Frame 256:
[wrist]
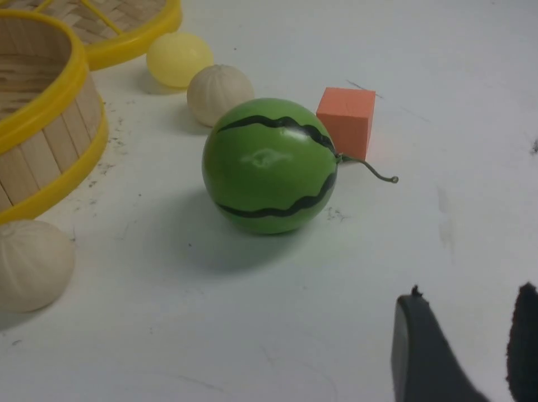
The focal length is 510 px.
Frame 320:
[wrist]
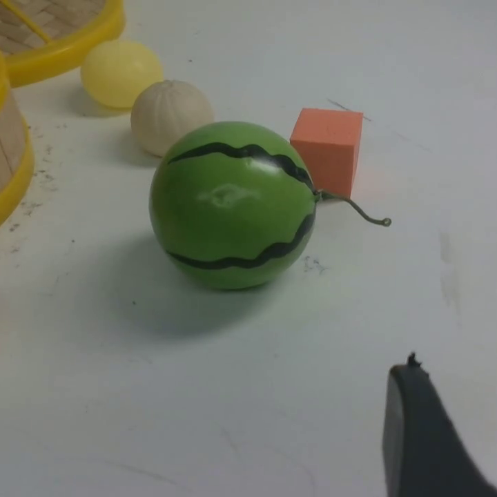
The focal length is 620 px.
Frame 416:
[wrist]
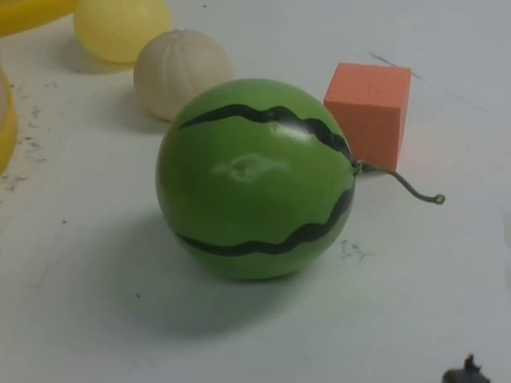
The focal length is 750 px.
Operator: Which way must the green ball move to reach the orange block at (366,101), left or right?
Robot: Right.
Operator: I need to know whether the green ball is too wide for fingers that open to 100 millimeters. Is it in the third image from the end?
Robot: Nope.
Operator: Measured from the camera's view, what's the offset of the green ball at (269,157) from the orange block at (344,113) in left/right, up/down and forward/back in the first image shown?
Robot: Left 47 millimeters, then down 35 millimeters, then back 70 millimeters.
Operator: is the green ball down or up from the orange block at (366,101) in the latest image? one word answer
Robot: Down.
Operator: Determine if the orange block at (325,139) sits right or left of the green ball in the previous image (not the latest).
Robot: Right.
